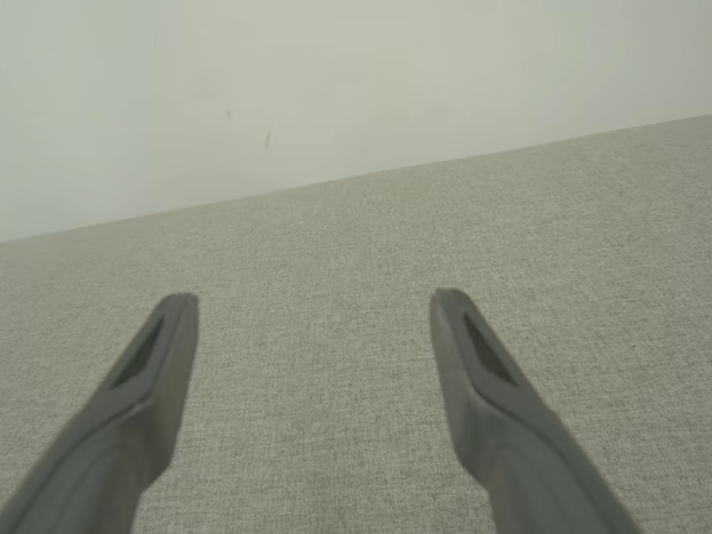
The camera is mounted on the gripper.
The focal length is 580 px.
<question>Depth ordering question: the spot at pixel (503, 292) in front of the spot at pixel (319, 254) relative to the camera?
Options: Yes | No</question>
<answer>Yes</answer>
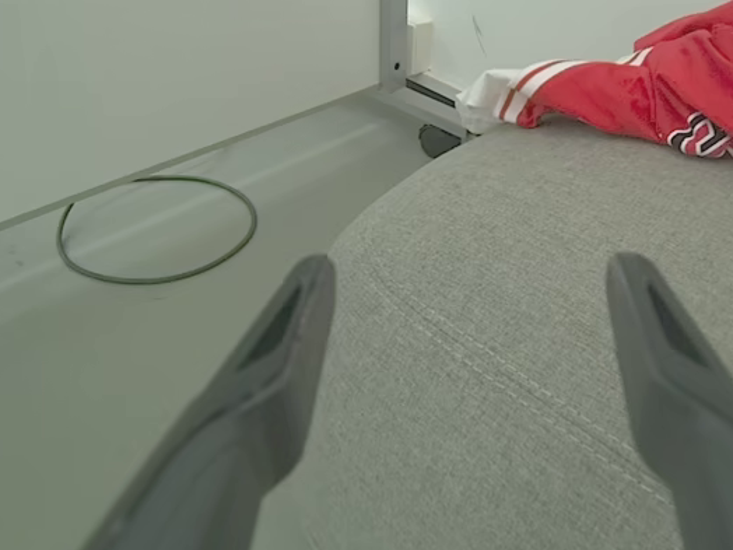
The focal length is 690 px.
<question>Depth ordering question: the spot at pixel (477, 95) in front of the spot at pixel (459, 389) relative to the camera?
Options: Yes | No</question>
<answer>No</answer>
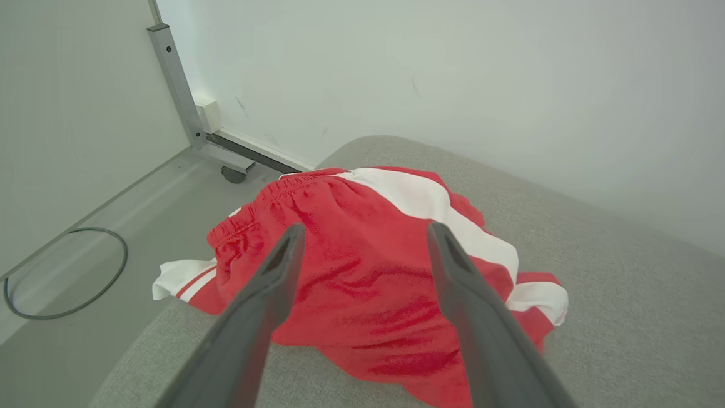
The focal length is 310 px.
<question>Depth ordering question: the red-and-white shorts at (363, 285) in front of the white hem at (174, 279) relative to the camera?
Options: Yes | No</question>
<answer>Yes</answer>
